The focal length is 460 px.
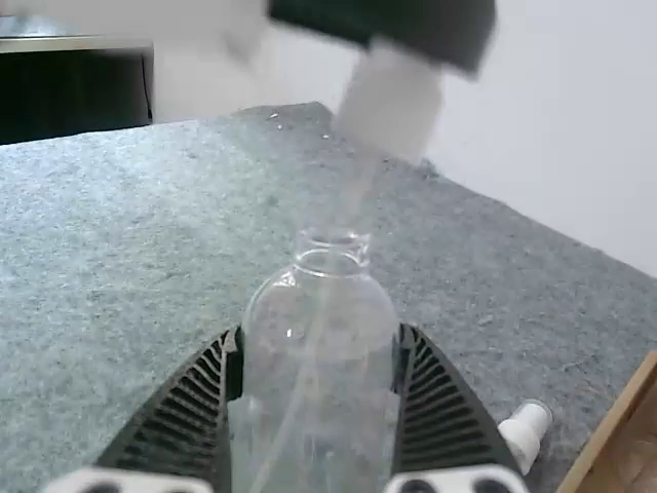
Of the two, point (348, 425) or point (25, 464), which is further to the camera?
point (25, 464)

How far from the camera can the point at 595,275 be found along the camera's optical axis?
37.7 centimetres

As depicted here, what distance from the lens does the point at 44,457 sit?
0.695 ft

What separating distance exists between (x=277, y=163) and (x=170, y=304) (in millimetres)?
214

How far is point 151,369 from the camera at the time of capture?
25.5 cm

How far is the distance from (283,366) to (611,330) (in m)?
0.293

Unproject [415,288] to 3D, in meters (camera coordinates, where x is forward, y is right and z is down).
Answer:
(0.328, 0.055, 0.029)

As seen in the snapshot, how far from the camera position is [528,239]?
409mm

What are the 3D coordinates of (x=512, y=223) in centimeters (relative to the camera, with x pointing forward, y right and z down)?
(42.9, 16.2, -2.2)

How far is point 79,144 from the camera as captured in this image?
455mm

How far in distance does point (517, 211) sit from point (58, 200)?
40.9cm

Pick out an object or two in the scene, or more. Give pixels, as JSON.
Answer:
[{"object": "open clear bottle", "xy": [320, 340]}]

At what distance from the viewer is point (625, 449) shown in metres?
0.239

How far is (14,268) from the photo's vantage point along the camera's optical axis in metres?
0.310

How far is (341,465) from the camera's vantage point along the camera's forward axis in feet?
0.403

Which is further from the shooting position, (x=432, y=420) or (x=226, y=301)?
(x=226, y=301)

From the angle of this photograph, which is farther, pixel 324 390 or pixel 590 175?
pixel 590 175

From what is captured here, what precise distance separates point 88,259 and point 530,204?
379 mm
